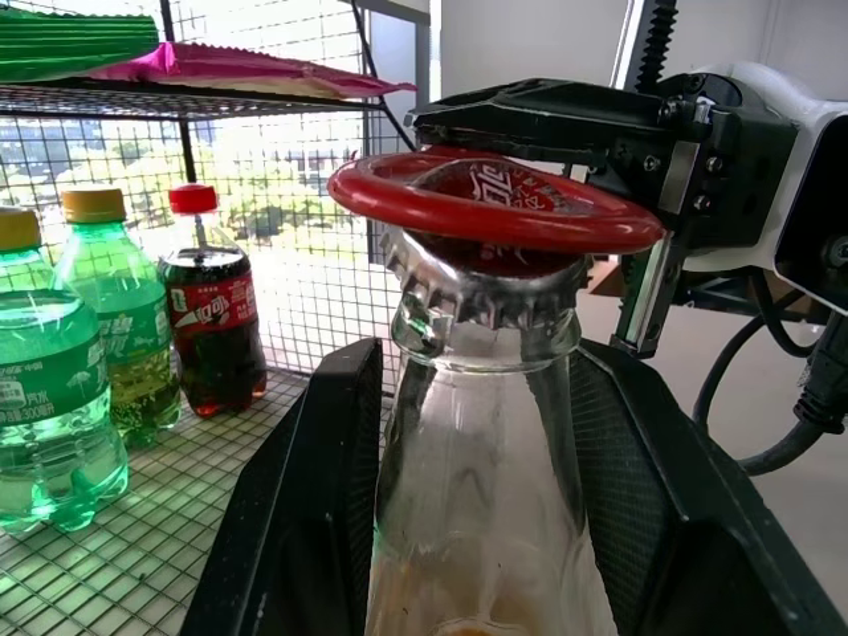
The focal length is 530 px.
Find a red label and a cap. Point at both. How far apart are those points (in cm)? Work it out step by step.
Red label: at (221, 305), depth ≈ 33.4 cm
Cap: at (89, 204), depth ≈ 27.8 cm
Offset across the image ≈ 7.3 cm
Depth offset = 33.4 − 27.8 = 5.6 cm
Distance = √(offset across the image² + depth offset²) = √(7.3² + 5.6²) = 9.2 cm
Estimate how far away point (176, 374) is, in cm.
34.6
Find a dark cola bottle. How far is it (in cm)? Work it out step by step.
Pixel: (207, 277)
Edges: (190, 184), (231, 411)
Size in pixels = √((231 − 190)² + (411 − 184)²) = 231 px
Physical size ≈ 15.4 cm
Distance from the camera = focal length × physical size / size in pixels = 530 × 15.4 / 231 = 35.3 cm
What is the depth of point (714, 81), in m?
0.141
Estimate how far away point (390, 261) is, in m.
0.080
